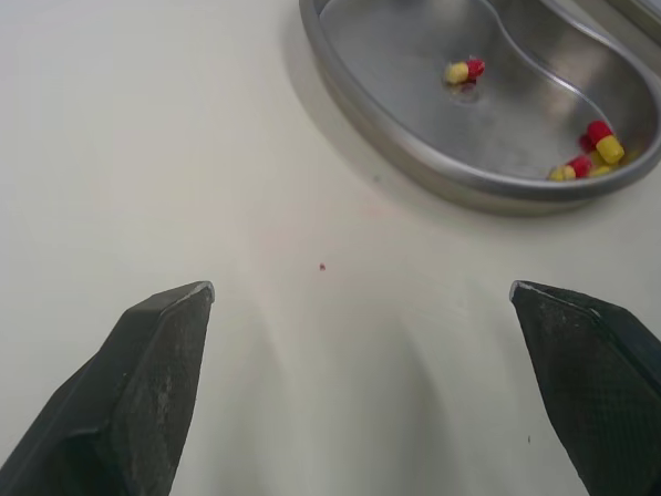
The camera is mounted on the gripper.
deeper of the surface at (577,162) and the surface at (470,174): surface at (577,162)
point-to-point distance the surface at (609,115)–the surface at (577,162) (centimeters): 4.2
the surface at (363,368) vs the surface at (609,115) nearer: surface at (363,368)
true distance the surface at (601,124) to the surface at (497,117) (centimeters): 4.8
